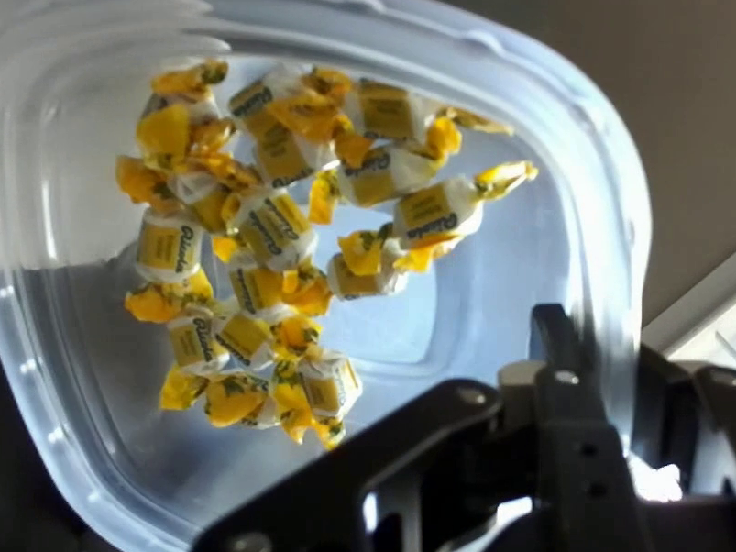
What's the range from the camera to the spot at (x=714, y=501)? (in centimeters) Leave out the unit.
8.7

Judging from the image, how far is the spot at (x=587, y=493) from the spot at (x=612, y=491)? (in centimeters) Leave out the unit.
0.3

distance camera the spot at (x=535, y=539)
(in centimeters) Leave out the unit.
8.5

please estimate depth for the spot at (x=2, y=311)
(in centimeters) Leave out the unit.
19.0

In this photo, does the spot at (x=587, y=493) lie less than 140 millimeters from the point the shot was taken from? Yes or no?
Yes

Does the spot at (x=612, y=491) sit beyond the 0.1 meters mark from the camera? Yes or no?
No

